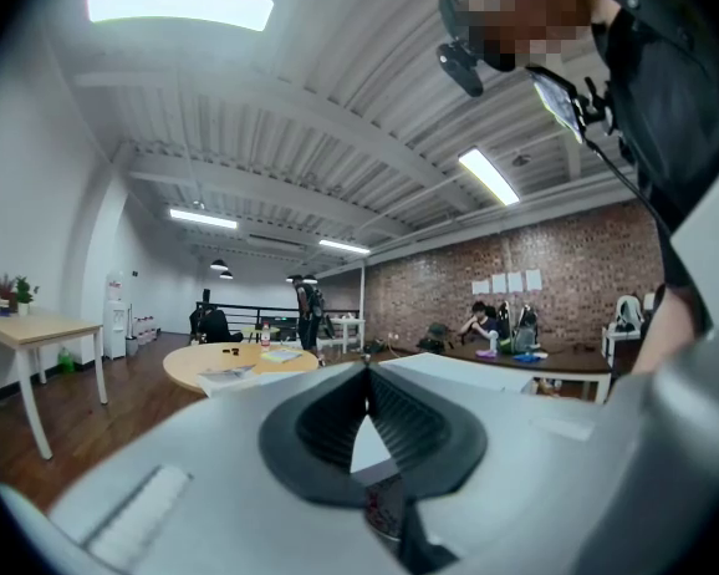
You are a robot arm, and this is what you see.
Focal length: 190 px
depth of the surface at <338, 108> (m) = 1.304
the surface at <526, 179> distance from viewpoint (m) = 1.995
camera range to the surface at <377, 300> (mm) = 5133
